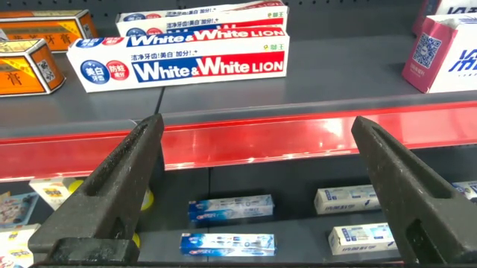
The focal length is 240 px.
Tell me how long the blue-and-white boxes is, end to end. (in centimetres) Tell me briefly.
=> About 20.5 centimetres.
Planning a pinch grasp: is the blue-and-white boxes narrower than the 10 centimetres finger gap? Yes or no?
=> Yes
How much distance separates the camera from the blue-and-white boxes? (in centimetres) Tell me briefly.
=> 58.6 centimetres, roughly.
